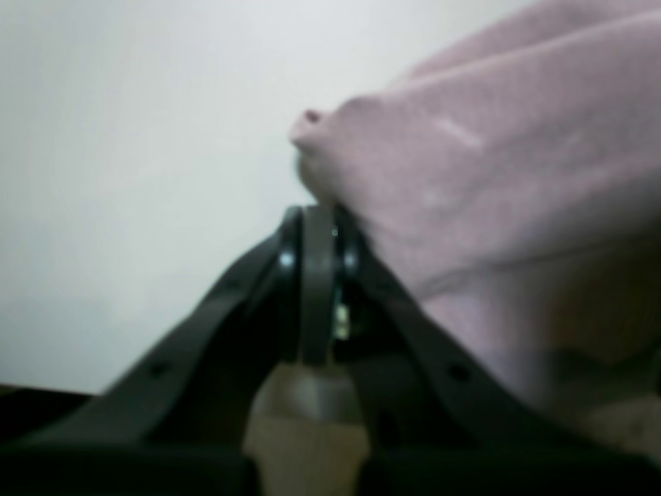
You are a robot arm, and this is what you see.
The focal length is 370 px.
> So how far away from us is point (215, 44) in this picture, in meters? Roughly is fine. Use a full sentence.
Along the camera's viewing axis, point (215, 44) is 0.10 m out.
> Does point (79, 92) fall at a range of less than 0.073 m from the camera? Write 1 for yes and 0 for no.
0
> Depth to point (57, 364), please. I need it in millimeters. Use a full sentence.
The camera is separated from point (57, 364) by 134 mm.
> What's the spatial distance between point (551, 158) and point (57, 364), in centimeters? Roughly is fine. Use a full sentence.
The real-world distance between point (551, 158) and point (57, 364) is approximately 18 cm.
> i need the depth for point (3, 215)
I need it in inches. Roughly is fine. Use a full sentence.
The distance between the lens and point (3, 215) is 5 in.
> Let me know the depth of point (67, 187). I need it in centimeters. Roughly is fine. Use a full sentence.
From where the picture was taken, point (67, 187) is about 11 cm away.
